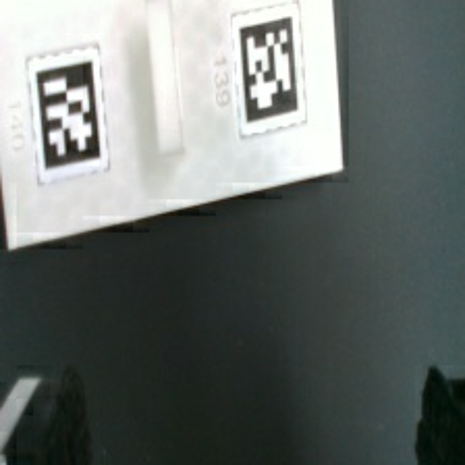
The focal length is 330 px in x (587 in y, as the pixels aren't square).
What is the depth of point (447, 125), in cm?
14.0
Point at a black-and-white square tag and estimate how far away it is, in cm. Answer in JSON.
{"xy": [67, 90], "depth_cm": 11.8}
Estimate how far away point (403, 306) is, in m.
0.14
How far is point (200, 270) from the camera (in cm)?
13.6
